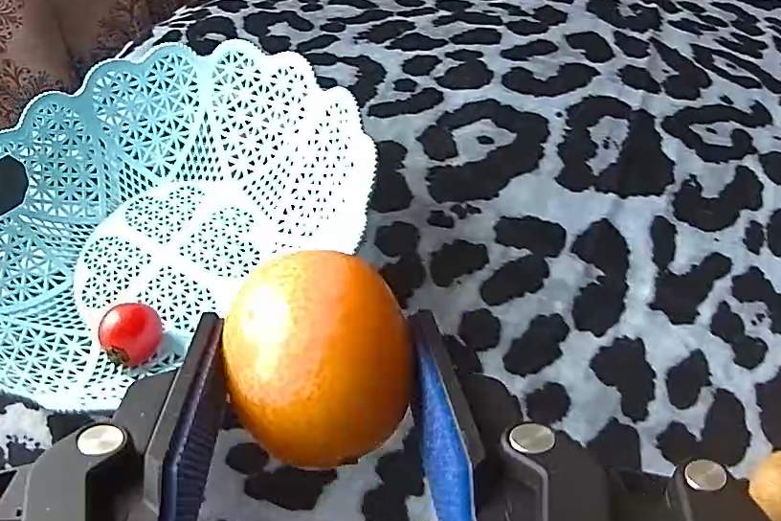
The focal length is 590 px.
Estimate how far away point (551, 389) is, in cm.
20.9
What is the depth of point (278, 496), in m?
0.196
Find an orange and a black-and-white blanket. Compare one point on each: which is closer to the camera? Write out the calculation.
Orange: at (313, 338), depth ~ 9.9 cm
Black-and-white blanket: at (664, 191), depth ~ 26.4 cm
Depths: 9.9 < 26.4
Closer to the camera: orange
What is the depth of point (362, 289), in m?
0.107
